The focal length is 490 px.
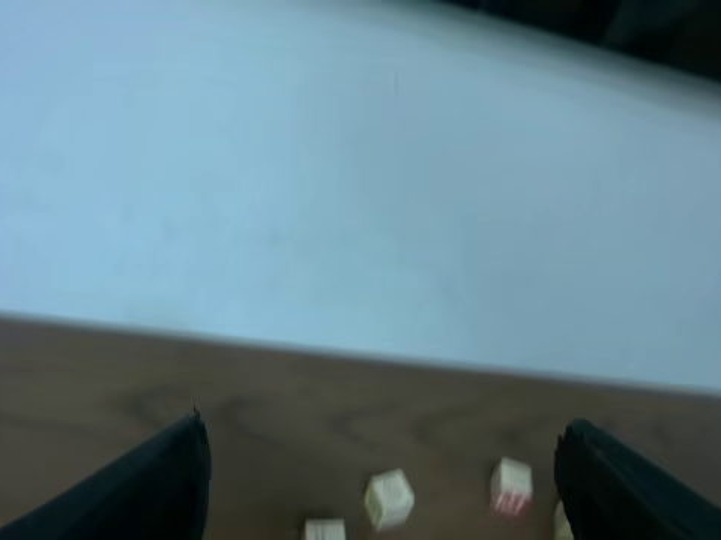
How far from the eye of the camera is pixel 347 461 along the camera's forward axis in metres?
0.47

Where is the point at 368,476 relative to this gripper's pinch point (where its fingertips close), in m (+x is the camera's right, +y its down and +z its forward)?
(0.004, 0.162, 0.366)

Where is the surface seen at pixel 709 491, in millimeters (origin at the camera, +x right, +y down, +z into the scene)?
(402, 255, 534)

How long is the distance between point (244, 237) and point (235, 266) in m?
0.04

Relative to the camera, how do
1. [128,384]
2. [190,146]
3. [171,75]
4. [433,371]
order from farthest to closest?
[433,371] → [128,384] → [190,146] → [171,75]

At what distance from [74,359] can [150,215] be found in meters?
0.17

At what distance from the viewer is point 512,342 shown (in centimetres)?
60.2

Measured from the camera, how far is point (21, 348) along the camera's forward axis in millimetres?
494

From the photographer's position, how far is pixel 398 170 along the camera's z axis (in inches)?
18.21

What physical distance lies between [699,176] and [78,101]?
0.60 meters

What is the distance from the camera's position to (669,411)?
635 mm

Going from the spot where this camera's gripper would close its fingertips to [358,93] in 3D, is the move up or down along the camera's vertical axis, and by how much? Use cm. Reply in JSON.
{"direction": "up", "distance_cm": 18.7}

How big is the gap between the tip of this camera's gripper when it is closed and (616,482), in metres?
0.04

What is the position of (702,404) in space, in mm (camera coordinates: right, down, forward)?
(487, 192, 664)

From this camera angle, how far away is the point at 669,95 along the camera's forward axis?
444 millimetres

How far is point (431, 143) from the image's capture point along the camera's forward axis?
0.45 meters

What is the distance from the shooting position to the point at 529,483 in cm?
45.9

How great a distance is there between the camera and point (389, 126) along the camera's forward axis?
0.44m

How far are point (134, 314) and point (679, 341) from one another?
677 mm

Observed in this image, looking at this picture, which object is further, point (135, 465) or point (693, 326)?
point (693, 326)

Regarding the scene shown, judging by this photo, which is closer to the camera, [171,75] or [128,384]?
[171,75]

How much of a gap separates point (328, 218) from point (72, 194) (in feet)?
0.77

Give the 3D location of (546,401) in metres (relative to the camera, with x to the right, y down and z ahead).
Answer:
(0.234, 0.166, 0.602)

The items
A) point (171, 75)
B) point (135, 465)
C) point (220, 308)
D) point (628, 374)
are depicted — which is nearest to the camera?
point (135, 465)

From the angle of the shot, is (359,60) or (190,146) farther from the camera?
(190,146)

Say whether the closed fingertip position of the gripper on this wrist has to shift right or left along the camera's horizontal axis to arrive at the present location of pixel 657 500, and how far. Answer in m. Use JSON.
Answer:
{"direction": "right", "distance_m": 0.035}

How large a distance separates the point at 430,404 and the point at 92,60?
0.46m
